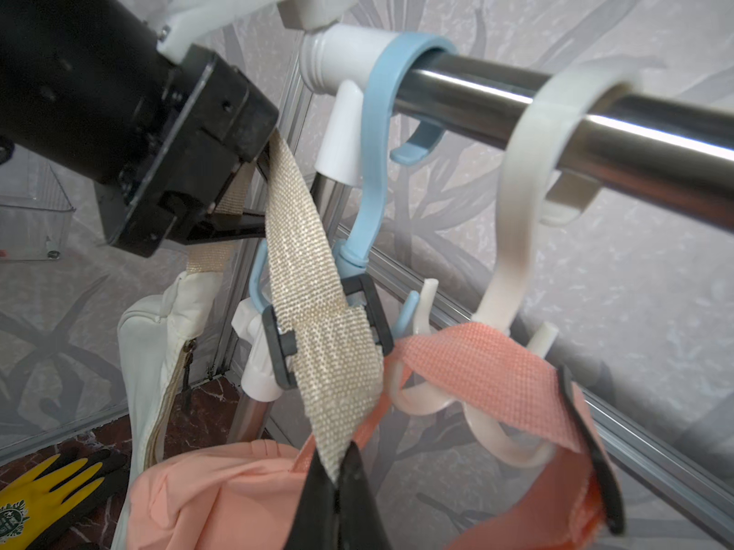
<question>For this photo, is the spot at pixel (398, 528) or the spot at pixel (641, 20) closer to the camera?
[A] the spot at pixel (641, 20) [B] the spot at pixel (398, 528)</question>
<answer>[A]</answer>
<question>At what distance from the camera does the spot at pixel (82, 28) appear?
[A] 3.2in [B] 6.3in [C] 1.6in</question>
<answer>[A]</answer>
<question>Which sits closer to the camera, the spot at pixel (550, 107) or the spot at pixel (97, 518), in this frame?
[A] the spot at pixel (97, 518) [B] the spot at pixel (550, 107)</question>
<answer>[B]</answer>
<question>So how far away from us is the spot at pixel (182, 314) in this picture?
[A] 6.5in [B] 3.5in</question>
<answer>[A]</answer>
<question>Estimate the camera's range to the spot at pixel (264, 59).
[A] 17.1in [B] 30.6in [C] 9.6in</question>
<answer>[A]</answer>
